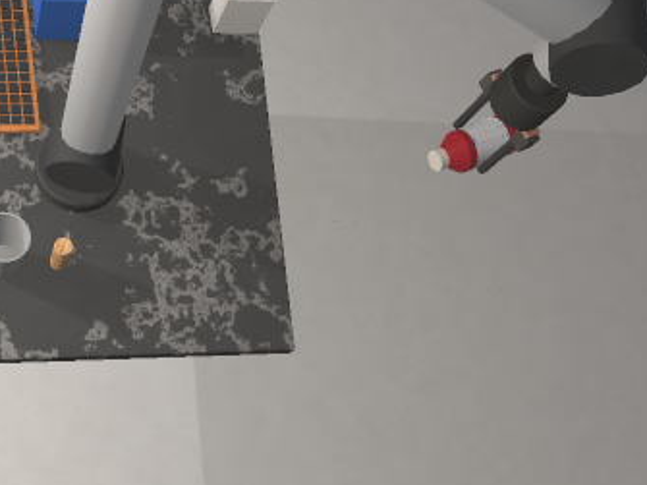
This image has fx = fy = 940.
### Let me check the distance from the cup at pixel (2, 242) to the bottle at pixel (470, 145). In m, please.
0.71 metres

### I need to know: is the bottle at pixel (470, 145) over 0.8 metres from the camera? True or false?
True

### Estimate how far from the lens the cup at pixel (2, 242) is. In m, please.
1.40 metres

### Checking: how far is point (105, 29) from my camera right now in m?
1.06 metres

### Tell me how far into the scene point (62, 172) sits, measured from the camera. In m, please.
1.37 metres

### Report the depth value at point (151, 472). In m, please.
2.22 metres

